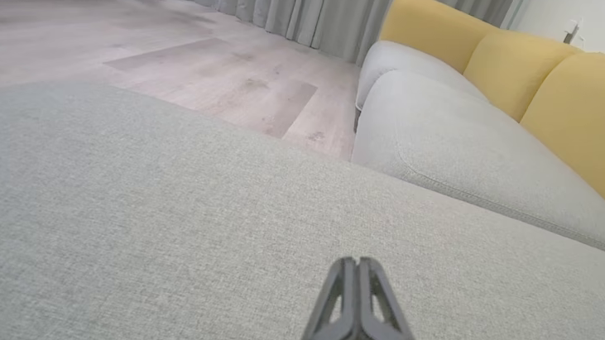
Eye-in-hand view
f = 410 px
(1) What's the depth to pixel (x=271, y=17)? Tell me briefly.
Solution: Roughly 371.4cm from the viewpoint.
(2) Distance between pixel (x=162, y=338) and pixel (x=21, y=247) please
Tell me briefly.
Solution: It comes to 9.1cm.
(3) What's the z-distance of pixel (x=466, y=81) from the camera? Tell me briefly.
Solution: Somewhere near 199.8cm.
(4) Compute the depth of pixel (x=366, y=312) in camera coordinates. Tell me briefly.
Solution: Somewhere near 7.9cm.
